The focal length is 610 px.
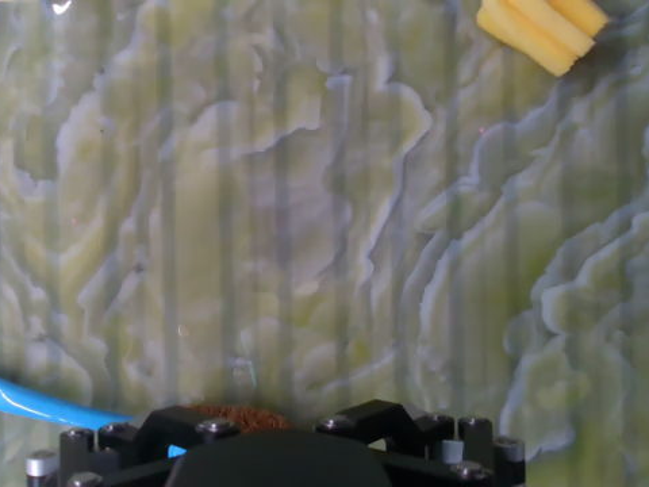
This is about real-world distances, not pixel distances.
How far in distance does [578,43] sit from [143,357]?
0.344m

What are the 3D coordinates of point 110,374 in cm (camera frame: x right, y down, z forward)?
(-14.6, 8.9, 40.9)

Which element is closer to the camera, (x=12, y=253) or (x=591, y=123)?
(x=12, y=253)

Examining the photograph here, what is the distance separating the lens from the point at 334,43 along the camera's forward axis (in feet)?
1.376

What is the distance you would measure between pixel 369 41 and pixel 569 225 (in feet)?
0.613

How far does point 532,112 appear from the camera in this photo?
0.430 metres

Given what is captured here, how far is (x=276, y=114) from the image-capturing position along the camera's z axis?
41.7 cm

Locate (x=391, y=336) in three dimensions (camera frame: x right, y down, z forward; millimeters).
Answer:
(46, 64, 424)

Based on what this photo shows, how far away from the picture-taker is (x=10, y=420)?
0.404 m

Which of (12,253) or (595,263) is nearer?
(12,253)

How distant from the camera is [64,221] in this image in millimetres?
405

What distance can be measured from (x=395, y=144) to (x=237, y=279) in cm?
14.3

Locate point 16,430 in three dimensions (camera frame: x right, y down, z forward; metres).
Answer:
(-0.208, 0.127, 0.404)

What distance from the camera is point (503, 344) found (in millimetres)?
431

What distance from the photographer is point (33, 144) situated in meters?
0.403

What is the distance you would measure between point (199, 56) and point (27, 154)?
0.134 metres

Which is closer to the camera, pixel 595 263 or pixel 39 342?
pixel 39 342

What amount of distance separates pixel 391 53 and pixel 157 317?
241mm

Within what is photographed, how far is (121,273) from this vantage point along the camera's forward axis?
0.409 metres

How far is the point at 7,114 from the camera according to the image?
402 millimetres

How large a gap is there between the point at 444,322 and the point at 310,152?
14.9 cm
